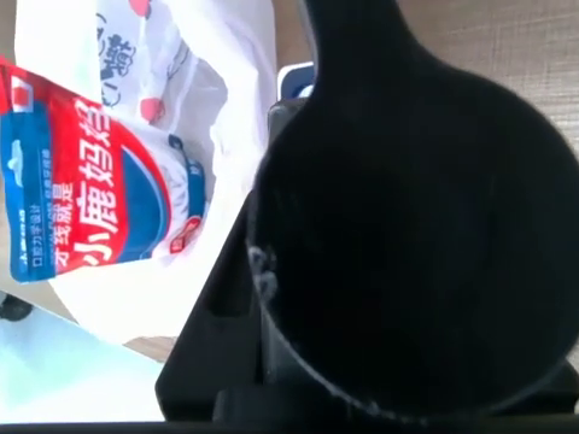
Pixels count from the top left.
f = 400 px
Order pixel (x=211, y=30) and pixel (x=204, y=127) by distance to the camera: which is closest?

Pixel (x=211, y=30).

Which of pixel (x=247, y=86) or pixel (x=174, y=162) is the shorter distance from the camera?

Pixel (x=247, y=86).

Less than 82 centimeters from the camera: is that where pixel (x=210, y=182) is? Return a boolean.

True

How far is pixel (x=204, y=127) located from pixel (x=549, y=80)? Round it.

28 centimeters.

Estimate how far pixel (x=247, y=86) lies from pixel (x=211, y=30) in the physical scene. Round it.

6 centimeters.

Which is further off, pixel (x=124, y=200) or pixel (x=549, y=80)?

Pixel (x=124, y=200).

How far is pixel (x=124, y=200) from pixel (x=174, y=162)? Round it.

6 centimeters.

